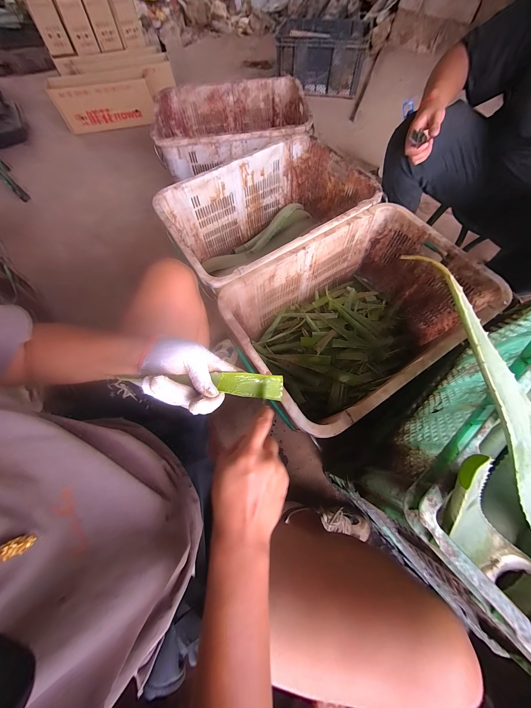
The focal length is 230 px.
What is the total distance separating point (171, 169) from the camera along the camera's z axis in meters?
1.062

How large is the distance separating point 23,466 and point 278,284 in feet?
2.263

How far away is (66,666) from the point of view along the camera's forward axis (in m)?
0.150

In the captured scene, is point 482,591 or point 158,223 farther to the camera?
point 158,223

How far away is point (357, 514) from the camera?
0.719m

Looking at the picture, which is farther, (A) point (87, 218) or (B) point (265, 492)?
(A) point (87, 218)

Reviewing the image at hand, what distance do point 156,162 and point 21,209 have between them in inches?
34.27

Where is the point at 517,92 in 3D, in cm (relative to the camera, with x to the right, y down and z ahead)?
(67.7, -70.4, 62.5)

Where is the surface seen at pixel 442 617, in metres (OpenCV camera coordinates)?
(0.212, 0.317, 0.279)

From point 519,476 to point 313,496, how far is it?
0.575 m

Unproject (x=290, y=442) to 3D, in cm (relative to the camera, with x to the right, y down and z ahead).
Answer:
(8.7, 31.4, 82.8)

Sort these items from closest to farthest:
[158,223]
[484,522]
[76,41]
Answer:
[484,522] < [158,223] < [76,41]

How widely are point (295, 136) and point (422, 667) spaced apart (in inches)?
55.02

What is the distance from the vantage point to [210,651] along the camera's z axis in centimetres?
19.6

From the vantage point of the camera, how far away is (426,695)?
0.794 ft

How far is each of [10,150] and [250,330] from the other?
2274 millimetres

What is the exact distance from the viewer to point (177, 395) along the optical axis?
0.283 meters

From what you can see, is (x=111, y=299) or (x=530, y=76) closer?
(x=530, y=76)

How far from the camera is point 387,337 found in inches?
31.69

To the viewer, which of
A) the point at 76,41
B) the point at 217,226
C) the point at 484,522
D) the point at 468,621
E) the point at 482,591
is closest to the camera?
the point at 482,591

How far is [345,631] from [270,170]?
4.247 ft

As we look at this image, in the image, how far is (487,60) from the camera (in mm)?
631

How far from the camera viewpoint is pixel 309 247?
706 mm
